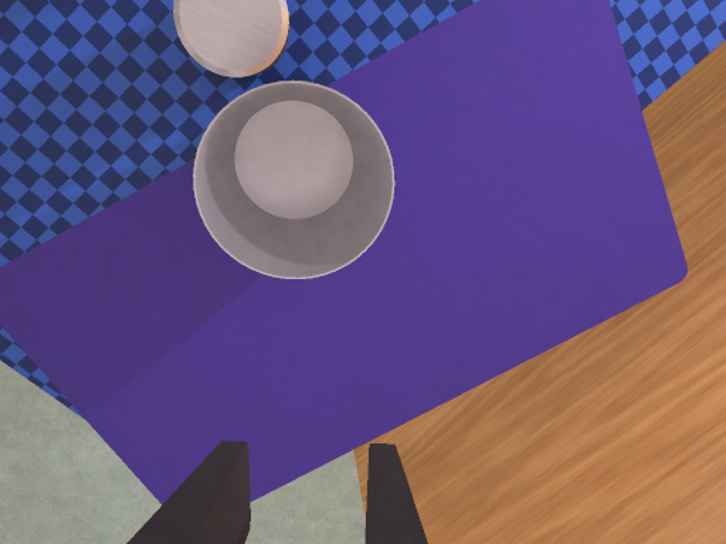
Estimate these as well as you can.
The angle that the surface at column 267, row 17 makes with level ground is 0°.
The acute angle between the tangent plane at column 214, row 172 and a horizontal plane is 80°.
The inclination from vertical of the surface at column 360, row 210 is 10°.
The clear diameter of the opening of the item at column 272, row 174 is 133 millimetres.
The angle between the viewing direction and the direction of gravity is 22°.
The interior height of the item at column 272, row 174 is 102 millimetres.
